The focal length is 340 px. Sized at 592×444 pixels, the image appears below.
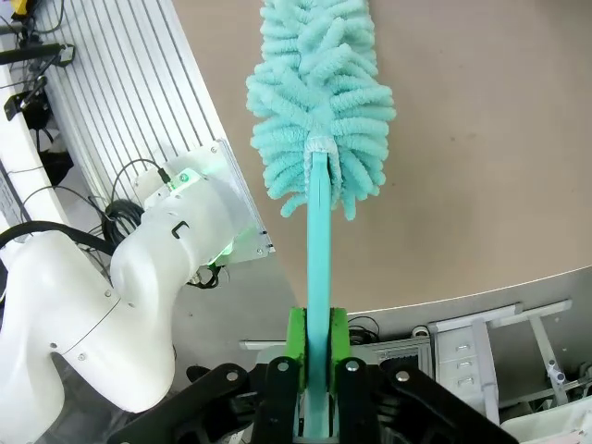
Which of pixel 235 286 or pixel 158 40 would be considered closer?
pixel 158 40

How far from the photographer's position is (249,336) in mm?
1680

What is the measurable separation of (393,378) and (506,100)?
32.8 cm

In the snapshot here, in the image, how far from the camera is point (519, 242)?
0.350 metres

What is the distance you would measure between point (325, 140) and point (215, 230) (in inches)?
16.37

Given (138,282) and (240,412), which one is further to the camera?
(138,282)

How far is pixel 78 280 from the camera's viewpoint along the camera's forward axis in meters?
0.302

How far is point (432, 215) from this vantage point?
37.7 cm

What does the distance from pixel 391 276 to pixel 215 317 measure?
4.645 feet

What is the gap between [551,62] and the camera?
0.785 feet

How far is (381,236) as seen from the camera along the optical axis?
16.36 inches

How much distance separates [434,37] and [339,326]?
1.018 feet

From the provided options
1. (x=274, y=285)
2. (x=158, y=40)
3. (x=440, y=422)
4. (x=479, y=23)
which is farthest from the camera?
(x=274, y=285)

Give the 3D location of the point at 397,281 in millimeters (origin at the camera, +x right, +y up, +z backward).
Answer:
(150, -69, -440)

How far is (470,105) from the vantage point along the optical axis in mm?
302

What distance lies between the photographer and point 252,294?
5.017 ft

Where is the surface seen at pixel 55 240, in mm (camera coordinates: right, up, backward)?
(-245, -10, -299)

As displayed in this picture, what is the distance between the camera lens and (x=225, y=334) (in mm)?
1744

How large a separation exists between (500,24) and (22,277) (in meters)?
0.544

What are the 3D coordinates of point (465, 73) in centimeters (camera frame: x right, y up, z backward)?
(18.5, 16.3, -28.8)

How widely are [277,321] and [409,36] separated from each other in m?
1.431

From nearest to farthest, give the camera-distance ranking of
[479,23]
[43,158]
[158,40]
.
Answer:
[479,23] → [158,40] → [43,158]
